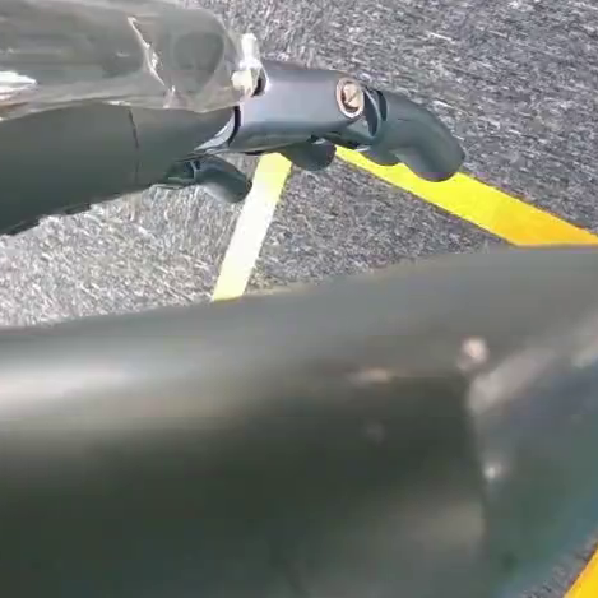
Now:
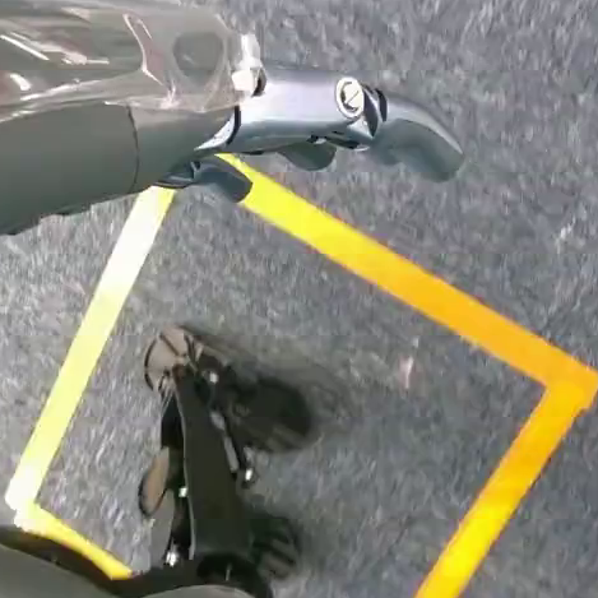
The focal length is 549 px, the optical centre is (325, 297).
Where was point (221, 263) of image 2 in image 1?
[342, 232]
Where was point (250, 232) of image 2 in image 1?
[371, 197]
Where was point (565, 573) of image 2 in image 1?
out of view
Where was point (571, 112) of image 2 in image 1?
out of view
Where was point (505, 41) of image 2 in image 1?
out of view
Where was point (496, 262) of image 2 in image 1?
out of view
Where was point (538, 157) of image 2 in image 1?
out of view
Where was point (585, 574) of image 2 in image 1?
out of view
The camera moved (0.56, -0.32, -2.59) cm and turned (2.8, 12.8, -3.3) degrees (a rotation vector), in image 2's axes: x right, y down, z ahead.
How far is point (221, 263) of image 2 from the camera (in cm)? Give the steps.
In image 1: (342, 232)
Lens distortion: small
Without the rotation = (342, 232) rotated by (-2.8, -12.8, 3.3) degrees = (221, 256)
Shift in y = 256 - 263 = -7 px, too small to triangulate
Depth ≈ 41.7 cm
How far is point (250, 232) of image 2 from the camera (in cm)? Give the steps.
In image 1: (371, 197)
Lens distortion: small
Without the rotation = (371, 197) rotated by (-2.8, -12.8, 3.3) degrees = (253, 223)
Shift in y = 223 - 232 = -9 px, too small to triangulate
Depth ≈ 41.4 cm
